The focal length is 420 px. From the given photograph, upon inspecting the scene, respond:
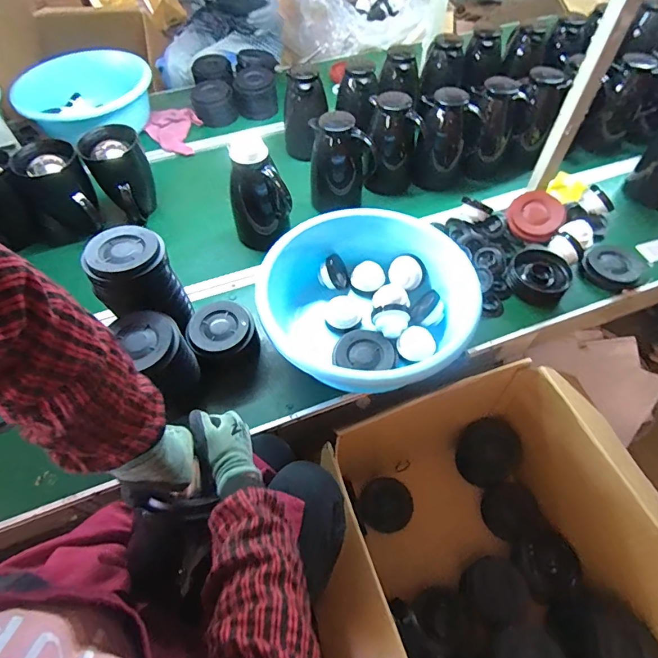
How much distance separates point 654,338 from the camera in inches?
60.20

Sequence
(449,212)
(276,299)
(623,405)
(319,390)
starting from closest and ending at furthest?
(319,390) < (276,299) < (449,212) < (623,405)

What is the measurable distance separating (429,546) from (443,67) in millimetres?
1224

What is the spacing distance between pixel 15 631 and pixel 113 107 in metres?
1.108

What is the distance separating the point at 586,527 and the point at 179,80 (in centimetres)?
158.2

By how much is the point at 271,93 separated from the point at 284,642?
1.215 metres

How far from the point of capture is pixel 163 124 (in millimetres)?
1158

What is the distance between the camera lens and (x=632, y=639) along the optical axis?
79.5cm

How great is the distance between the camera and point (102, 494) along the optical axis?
0.681 meters

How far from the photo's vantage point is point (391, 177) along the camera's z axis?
41.51 inches

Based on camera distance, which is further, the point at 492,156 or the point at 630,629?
the point at 492,156

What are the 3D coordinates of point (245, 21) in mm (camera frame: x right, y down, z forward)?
(-250, -921, 1251)

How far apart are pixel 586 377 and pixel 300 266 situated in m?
0.951

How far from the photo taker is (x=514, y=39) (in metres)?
1.104

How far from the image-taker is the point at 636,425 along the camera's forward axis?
1.116 meters

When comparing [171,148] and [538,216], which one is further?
[171,148]

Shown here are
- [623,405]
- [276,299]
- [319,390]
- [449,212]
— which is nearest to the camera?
[319,390]

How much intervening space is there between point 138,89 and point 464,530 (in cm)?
132.4

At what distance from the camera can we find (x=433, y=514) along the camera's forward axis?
1.024m

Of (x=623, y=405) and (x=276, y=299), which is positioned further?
(x=623, y=405)

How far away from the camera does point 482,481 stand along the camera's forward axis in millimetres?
1111

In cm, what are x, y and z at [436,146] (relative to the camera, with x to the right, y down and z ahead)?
(25.9, -44.2, 101.3)

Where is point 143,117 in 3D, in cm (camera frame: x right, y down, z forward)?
(-47.5, -54.1, 107.1)
